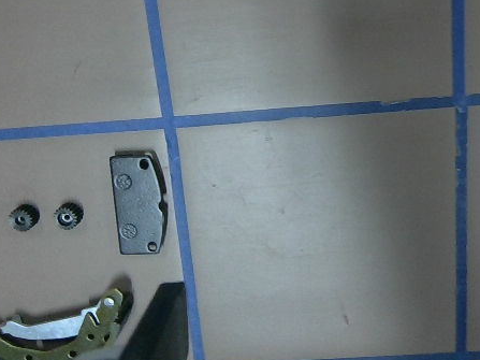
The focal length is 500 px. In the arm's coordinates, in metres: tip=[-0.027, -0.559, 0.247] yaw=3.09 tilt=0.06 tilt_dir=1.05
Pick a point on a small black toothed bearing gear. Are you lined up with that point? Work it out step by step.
Small black toothed bearing gear: pixel (69, 216)
Spot straight below the gripper: (323, 127)
Offset right in the picture ~ -0.221 m
Offset up in the picture ~ -0.075 m
Picture right, in the arm's axes = (cos(yaw), sin(yaw)) = (cos(3.09), sin(3.09)) = (-0.999, 0.052)
Picture up, in the arm's axes = (-sin(yaw), cos(yaw)) = (-0.052, -0.999)
Move = offset right * picture right + offset up * picture up = -0.221 * (-0.999, 0.052) + (-0.075) * (-0.052, -0.999) = (0.225, 0.063) m
Goal = tip + move = (-0.027, -0.559) + (0.225, 0.063) = (0.198, -0.496) m
Length of the move = sqrt(0.225**2 + 0.063**2) = 0.234 m
Lined up (within 0.02 m)? 0.234 >= 0.02, so no
